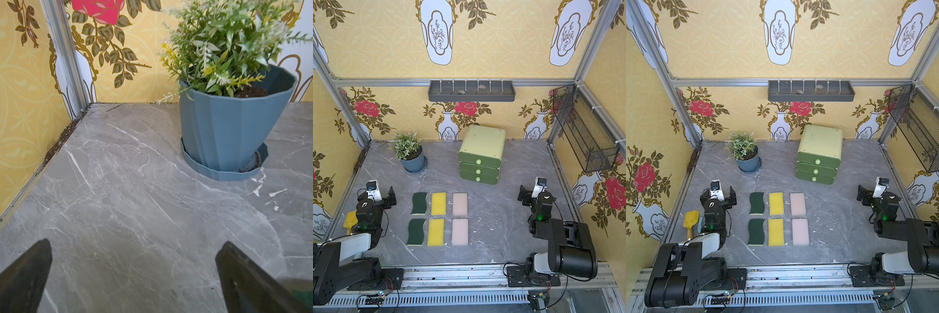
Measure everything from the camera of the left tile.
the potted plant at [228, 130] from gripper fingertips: 18.0 cm
